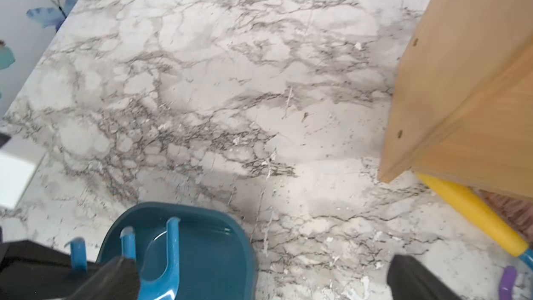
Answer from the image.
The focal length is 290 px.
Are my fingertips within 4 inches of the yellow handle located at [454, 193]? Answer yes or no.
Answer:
no
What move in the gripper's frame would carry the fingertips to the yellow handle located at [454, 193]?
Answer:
right by 7.2 inches, down by 3.6 inches, forward by 5.7 inches
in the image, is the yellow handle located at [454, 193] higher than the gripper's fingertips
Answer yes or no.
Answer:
yes
